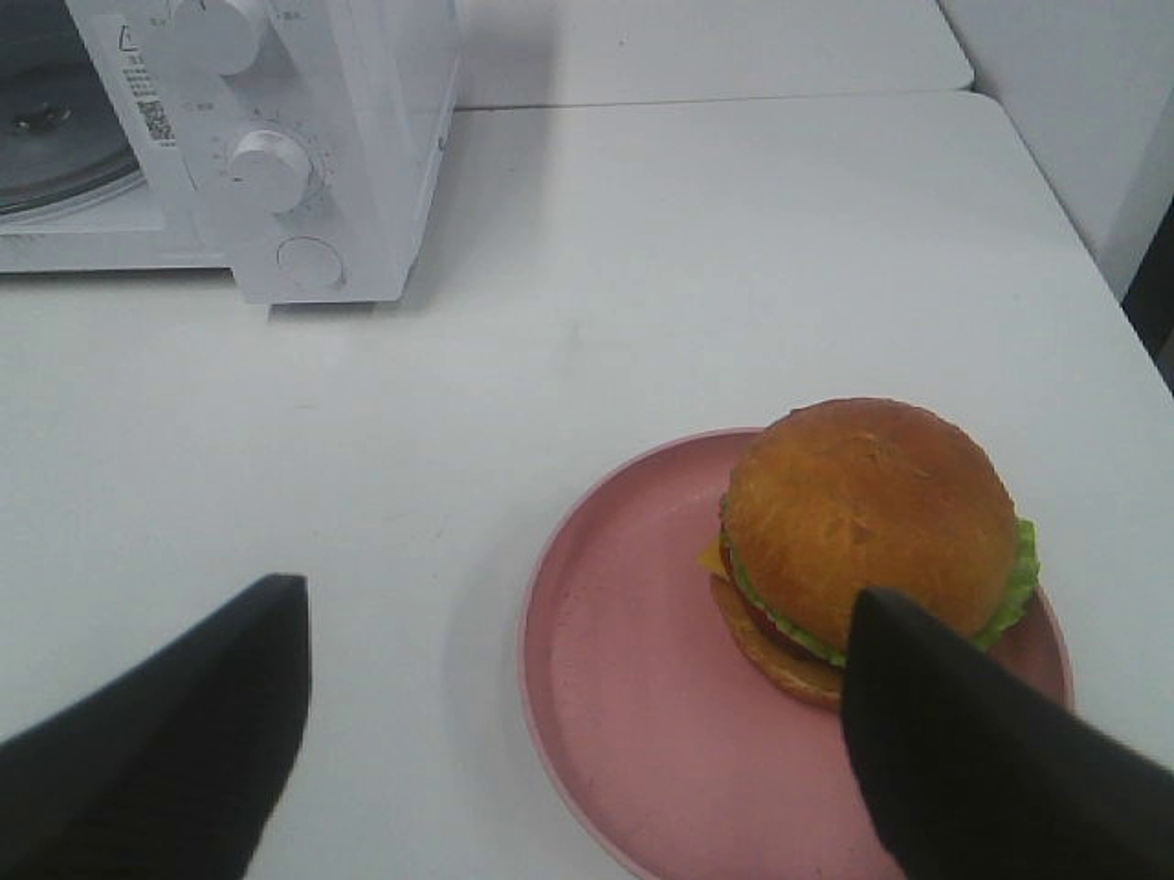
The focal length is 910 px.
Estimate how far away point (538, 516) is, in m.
0.42
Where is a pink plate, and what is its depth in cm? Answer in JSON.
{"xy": [624, 734], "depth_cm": 34.6}
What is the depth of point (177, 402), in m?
0.49
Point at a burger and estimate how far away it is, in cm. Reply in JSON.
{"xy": [866, 550], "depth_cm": 29.5}
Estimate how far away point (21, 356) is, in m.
0.53
